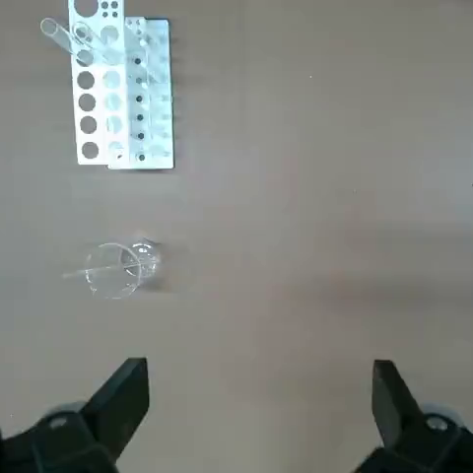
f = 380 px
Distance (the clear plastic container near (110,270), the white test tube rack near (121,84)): 289 mm
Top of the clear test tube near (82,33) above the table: 113 mm
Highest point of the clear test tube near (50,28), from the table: 164 mm
